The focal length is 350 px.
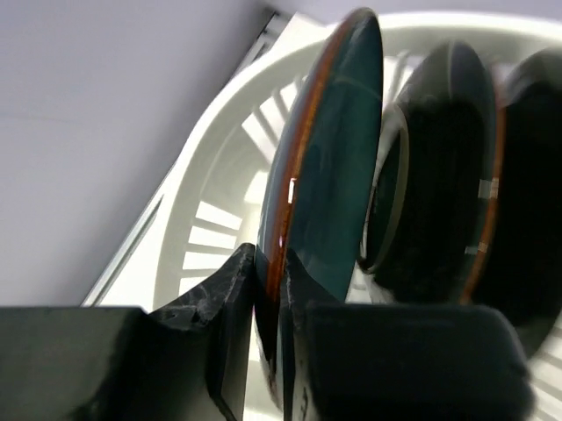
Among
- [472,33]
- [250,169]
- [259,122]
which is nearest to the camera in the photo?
[472,33]

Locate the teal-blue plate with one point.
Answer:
(338,167)

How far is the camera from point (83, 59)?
0.29 m

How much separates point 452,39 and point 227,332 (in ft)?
0.92

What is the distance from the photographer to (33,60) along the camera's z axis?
261 millimetres

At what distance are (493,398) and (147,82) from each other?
16.02 inches

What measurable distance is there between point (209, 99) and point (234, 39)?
0.09m

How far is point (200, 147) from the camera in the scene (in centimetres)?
27.0

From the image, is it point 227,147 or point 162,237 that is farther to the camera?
point 227,147

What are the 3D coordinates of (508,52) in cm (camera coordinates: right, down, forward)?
(16.7, -11.9, 25.0)

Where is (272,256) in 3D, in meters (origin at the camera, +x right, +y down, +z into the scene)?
(-0.003, 0.014, 0.115)

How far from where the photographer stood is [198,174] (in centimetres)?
27.9

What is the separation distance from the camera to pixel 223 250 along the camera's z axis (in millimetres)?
350

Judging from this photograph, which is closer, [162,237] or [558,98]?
[558,98]

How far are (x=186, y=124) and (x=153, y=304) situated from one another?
0.934ft

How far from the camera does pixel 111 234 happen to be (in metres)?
0.44

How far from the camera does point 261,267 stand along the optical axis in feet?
0.39

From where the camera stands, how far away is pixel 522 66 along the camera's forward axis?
234mm
